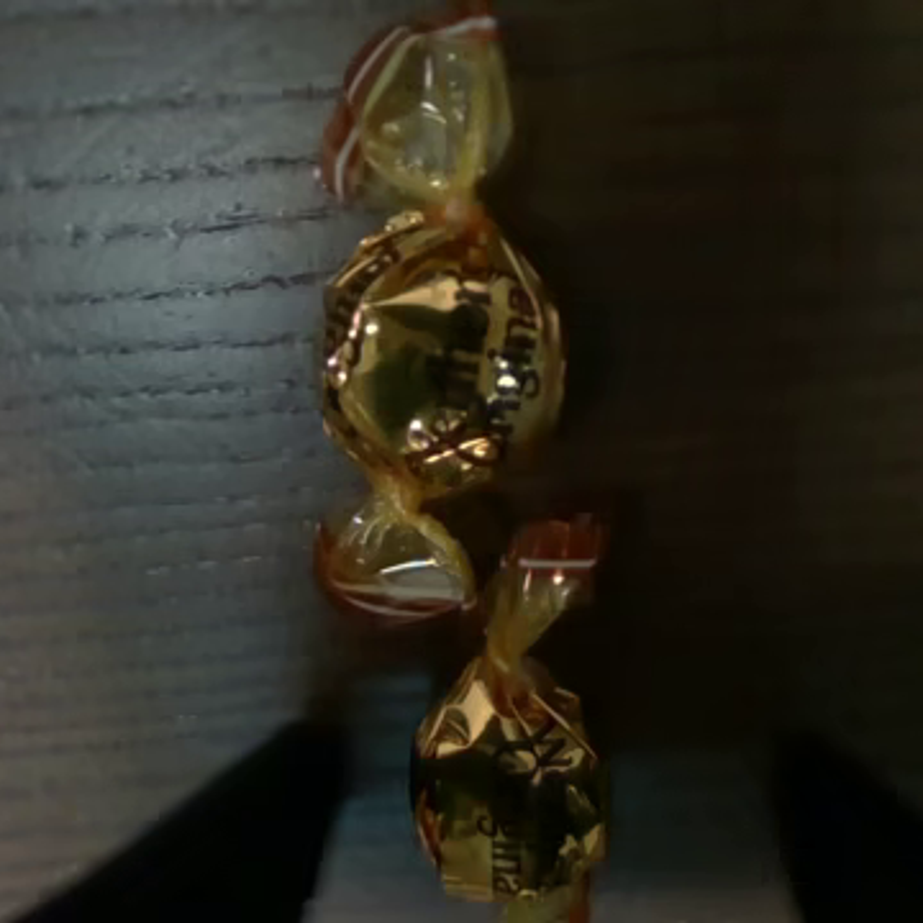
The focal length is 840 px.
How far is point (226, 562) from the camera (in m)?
0.089
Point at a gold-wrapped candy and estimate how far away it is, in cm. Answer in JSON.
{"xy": [442, 316], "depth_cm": 7.1}
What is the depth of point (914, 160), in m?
0.080
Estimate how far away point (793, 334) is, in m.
0.084
